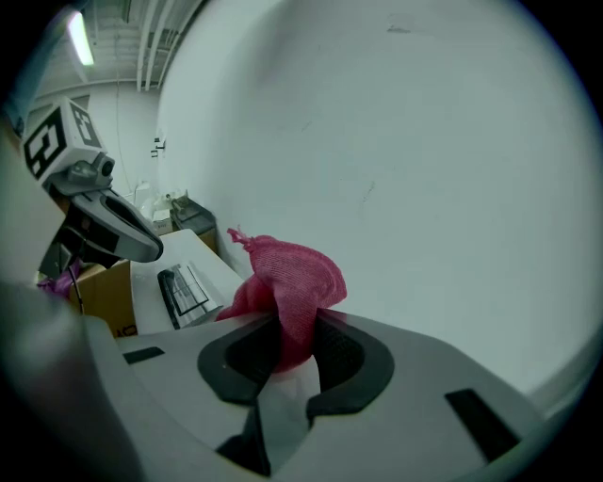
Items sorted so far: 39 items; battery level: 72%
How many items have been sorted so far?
39 items have been sorted so far.
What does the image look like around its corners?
Dark, with fisheye-style vignetting
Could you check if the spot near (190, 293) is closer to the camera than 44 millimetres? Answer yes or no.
No.
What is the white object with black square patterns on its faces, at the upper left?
It is a cube-shaped marker with black-and-white fiducial patterns, mounted on a gripper device.
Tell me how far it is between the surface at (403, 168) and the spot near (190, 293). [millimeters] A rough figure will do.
About 231 millimetres.
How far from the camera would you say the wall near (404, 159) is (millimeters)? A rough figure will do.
About 107 millimetres.
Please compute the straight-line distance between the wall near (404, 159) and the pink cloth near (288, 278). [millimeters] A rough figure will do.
About 147 millimetres.
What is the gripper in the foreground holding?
It is holding a piece of pinkish-red fabric.
